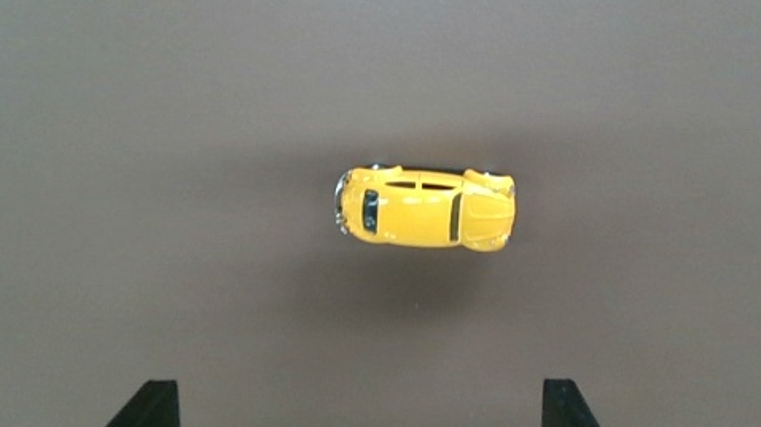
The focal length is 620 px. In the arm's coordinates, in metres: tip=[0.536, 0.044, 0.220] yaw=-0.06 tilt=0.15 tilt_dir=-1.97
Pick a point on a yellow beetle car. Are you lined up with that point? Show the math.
Yellow beetle car: at (387, 204)
Where the gripper would land: (400, 188)
Error right in the picture: about -0.006 m
Error up in the picture: about -0.009 m
Picture right, in the arm's axes = (cos(yaw), sin(yaw)) = (cos(-0.06), sin(-0.06)) = (0.998, -0.060)
Picture up, in the arm's axes = (-sin(yaw), cos(yaw)) = (0.060, 0.998)
Move = error right * picture right + error up * picture up = -0.006 * (0.998, -0.060) + (-0.009) * (0.060, 0.998) = (-0.007, -0.009) m
Goal = tip + move = (0.536, 0.044) + (-0.007, -0.009) = (0.529, 0.035) m
Distance to move = sqrt((-0.007)^2 + (-0.009)^2) = 0.011 m
Lined up (within 0.02 m)? 0.011 < 0.02, so yes
